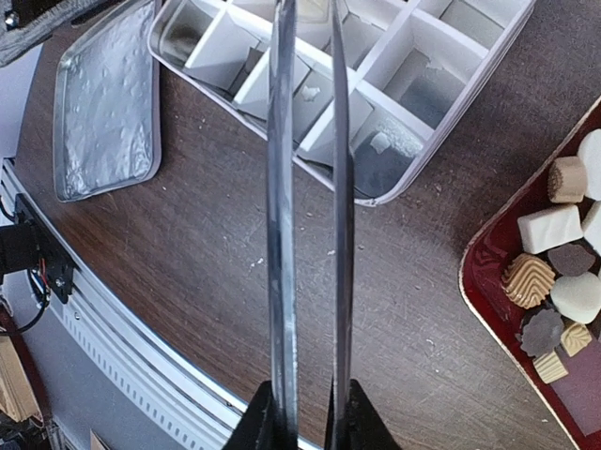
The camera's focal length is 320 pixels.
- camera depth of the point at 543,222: 136 millimetres
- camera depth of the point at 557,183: 129 millimetres
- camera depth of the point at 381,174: 177 millimetres
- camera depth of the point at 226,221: 221 millimetres
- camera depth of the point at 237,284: 224 millimetres
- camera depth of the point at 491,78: 150 millimetres
